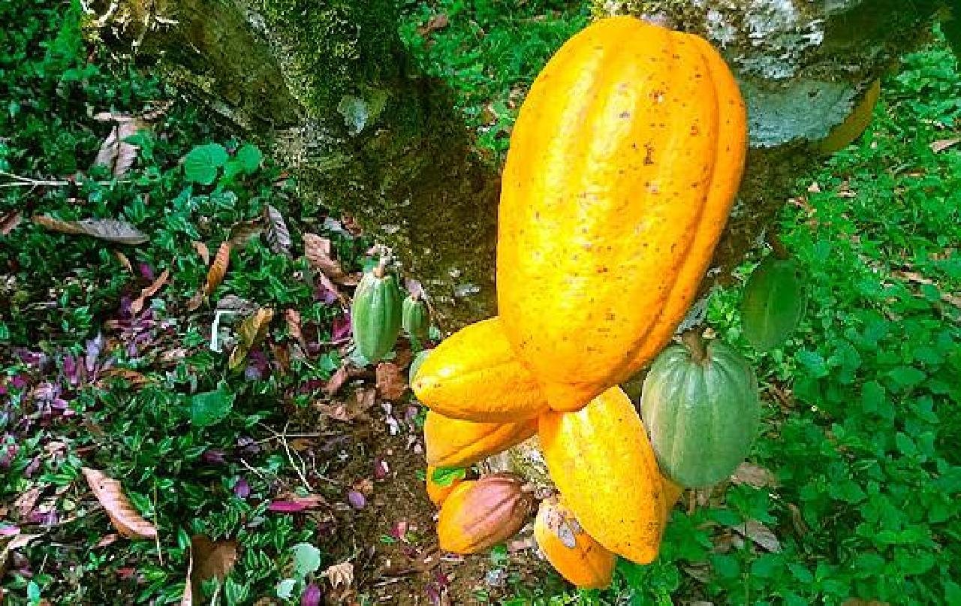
length (the brown dried leaf located at (95,229)) (meters) = 0.19
the brown dried leaf located at (95,229) camera depth (meters) = 2.37
depth to the green cacao pod located at (700,410) (meters) = 1.01
the green cacao pod located at (700,410) width (meters) = 0.08
